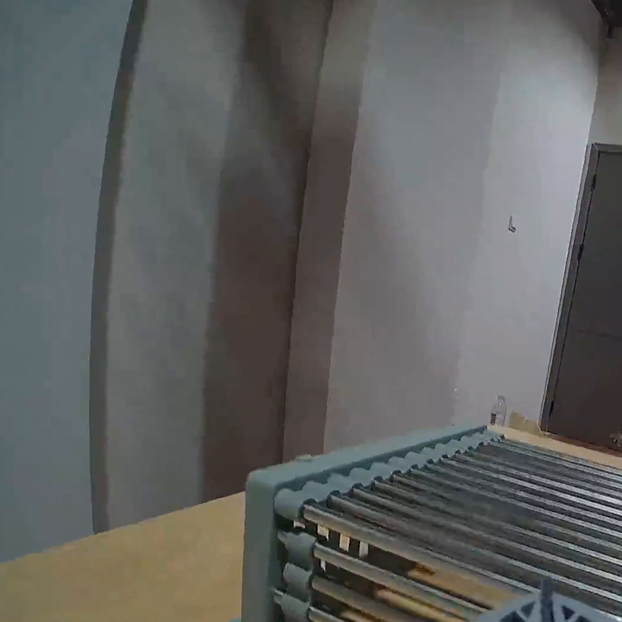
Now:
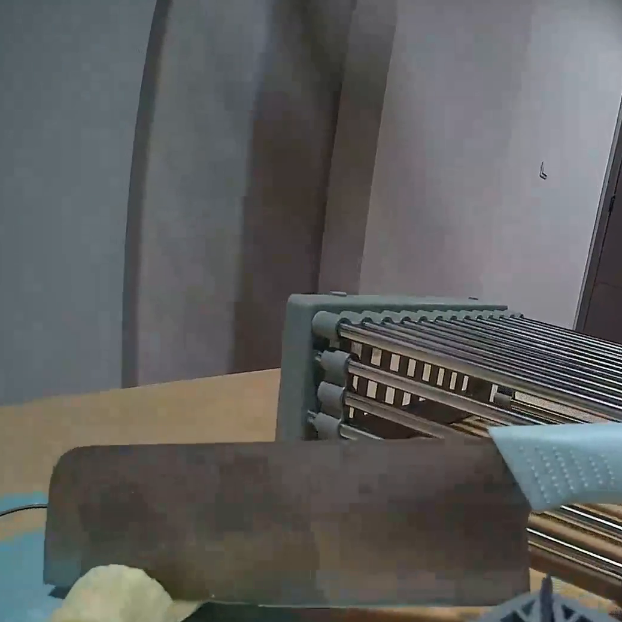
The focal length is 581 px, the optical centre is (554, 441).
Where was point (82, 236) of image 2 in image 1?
[48, 319]
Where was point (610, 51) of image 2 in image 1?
[573, 104]
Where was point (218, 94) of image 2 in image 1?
[184, 167]
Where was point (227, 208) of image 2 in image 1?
[196, 280]
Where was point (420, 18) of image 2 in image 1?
[386, 85]
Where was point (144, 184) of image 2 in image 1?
[111, 260]
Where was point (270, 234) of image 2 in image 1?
[241, 303]
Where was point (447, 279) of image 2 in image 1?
[421, 339]
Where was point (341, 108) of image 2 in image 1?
[309, 175]
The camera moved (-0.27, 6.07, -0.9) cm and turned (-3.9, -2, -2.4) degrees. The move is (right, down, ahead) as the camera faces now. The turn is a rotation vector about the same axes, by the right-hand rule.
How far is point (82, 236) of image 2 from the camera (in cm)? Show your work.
Same point in image 1: (48, 319)
Lens distortion: too large to triangulate
Estimated depth ≈ 104.4 cm
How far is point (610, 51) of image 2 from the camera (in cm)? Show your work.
Same point in image 1: (573, 104)
Lens distortion: too large to triangulate
Estimated depth ≈ 356.7 cm
